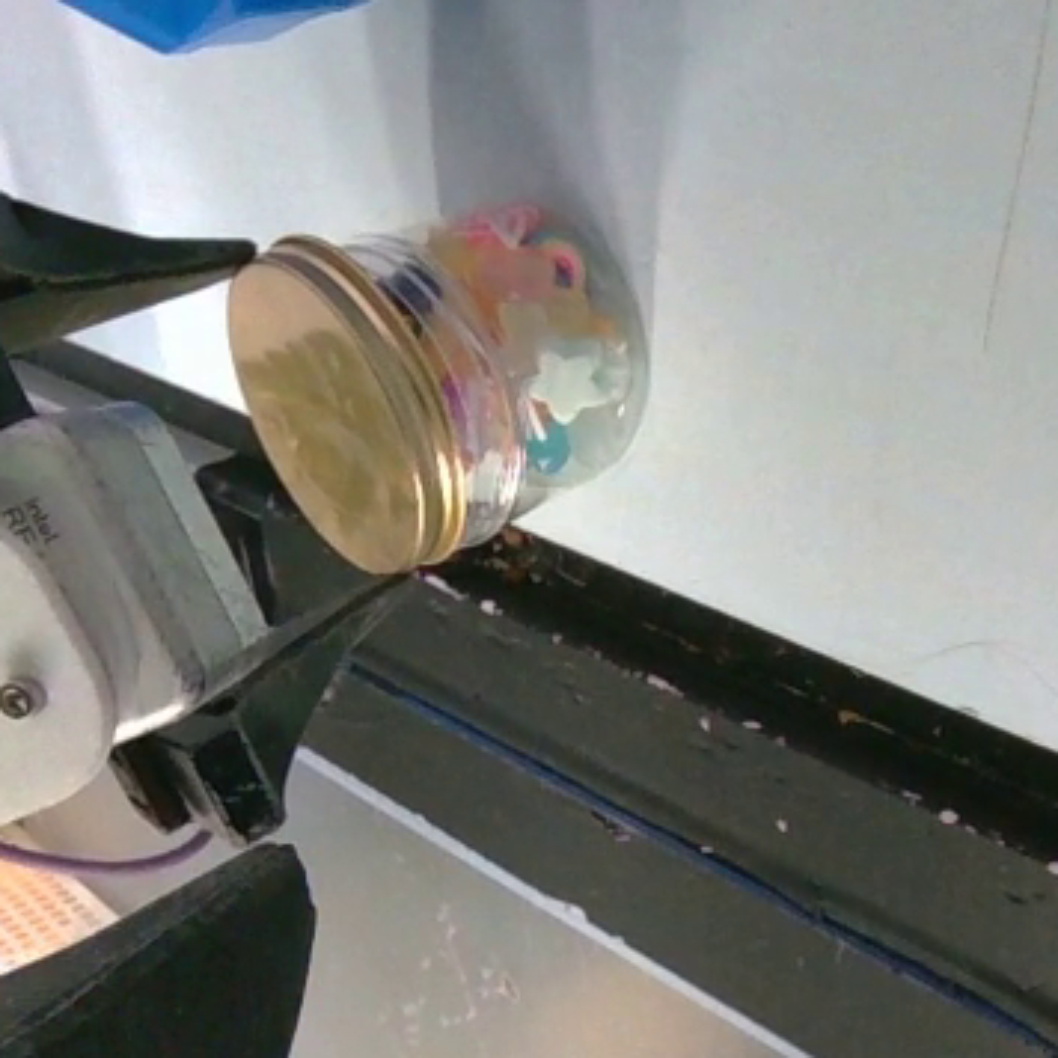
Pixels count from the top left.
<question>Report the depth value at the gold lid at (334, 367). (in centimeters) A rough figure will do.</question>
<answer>31</answer>
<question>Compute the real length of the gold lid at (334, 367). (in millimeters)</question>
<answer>82</answer>
